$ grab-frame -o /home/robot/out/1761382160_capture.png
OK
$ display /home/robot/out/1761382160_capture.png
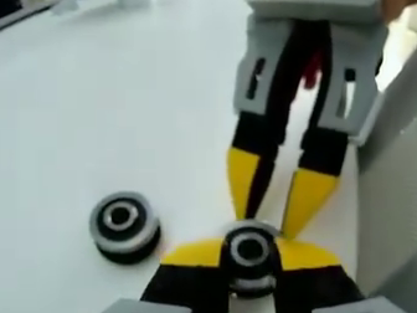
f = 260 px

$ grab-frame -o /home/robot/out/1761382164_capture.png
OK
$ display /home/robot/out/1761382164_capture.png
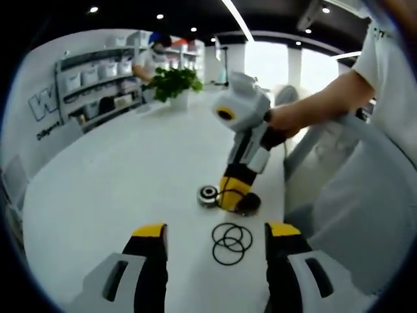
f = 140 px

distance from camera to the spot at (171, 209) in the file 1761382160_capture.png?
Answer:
Around 17.2 cm.
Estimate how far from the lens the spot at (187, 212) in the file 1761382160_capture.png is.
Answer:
Around 16.9 cm.
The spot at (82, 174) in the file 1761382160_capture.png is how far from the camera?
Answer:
Around 19.6 cm.
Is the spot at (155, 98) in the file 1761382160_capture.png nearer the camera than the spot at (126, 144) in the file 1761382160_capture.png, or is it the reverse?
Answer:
The spot at (126, 144) in the file 1761382160_capture.png.
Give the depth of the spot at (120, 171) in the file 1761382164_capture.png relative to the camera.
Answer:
Around 31.6 cm.
